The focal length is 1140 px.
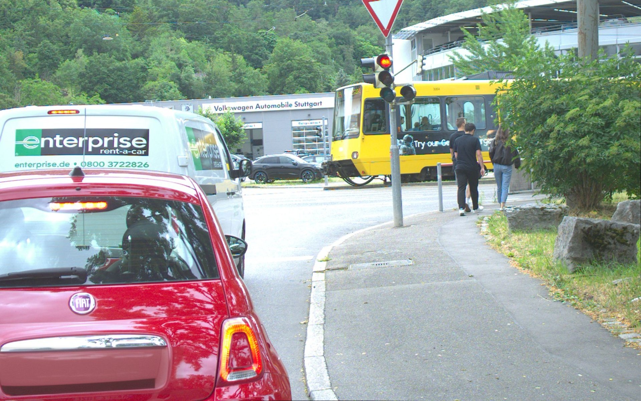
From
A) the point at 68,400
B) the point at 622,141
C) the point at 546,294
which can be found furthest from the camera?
the point at 622,141

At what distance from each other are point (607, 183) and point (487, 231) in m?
2.55

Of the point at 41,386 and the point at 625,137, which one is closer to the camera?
the point at 41,386

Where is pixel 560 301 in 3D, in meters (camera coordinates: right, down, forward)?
(2.17, 0.93, 10.25)

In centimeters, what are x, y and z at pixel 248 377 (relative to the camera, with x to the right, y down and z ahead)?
(-26, 66, 421)

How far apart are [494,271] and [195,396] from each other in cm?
881

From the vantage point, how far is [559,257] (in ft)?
42.5

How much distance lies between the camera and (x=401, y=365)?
787 centimetres

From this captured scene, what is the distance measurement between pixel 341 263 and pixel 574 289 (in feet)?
14.1

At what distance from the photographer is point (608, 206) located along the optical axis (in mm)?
18550

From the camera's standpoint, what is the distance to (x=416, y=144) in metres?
37.0

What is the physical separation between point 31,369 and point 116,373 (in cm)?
30

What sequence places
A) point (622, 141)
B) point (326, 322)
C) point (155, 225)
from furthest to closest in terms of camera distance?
point (622, 141) → point (326, 322) → point (155, 225)

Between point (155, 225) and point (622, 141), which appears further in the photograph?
point (622, 141)

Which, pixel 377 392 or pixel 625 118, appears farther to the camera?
pixel 625 118

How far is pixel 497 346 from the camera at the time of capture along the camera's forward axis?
848 cm

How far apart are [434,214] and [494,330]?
14288mm

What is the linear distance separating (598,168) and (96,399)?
1462 cm

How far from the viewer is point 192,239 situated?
4.52 metres

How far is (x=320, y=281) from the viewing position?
1350 cm

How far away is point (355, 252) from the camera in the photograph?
1546cm

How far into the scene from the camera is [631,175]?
1779cm

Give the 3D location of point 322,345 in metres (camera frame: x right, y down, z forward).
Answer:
(0.03, 1.15, 8.91)
